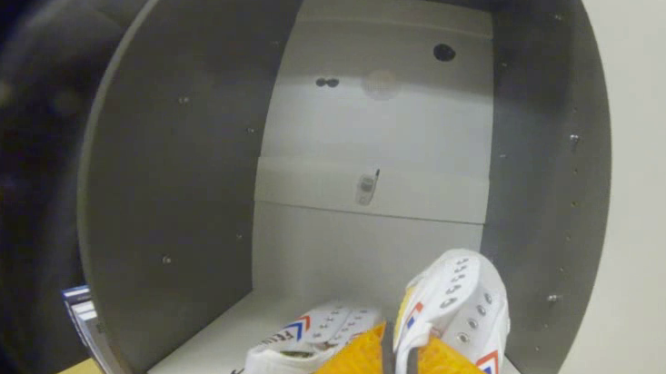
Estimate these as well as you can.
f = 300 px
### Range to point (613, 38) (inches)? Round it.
4 in

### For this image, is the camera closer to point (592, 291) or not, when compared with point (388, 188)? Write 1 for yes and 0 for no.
1

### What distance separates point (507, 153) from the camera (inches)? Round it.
12 in

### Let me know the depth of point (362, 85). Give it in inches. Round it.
16 in

